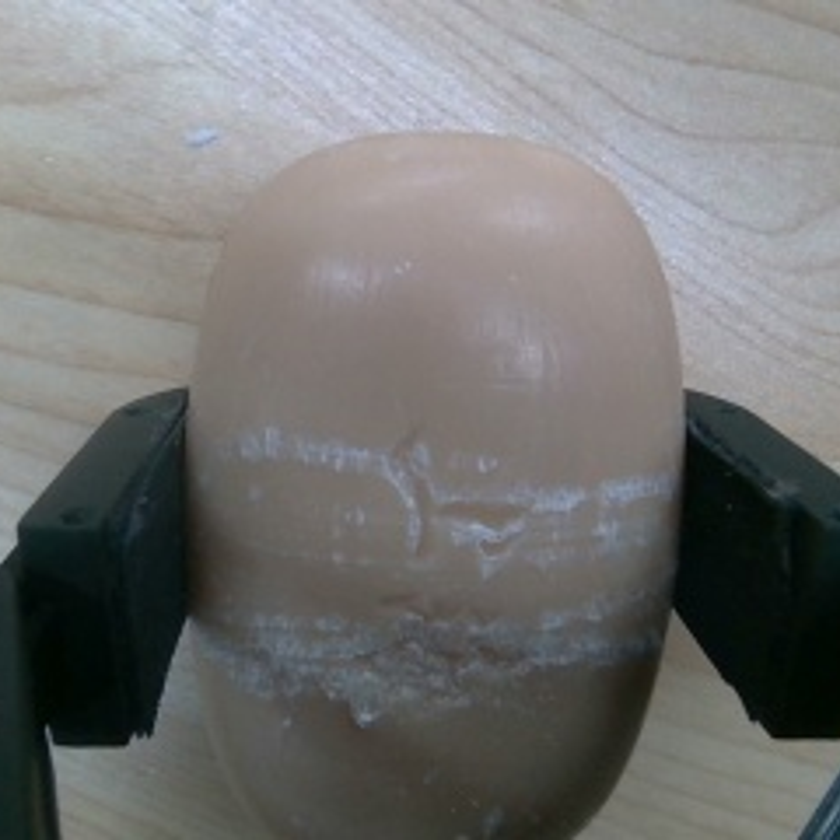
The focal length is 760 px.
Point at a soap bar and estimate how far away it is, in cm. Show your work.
Location: (435, 428)
Edge pixels: (190, 486), (677, 486)
Size in pixels = 677 - 190 = 487 px
Real size ≈ 5.0 cm
Depth = focal length · real size / size in pixels = 760 · 5.0 / 487 = 7.8 cm
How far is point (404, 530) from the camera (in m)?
0.07
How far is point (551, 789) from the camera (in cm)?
7.6
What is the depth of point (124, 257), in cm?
11.1
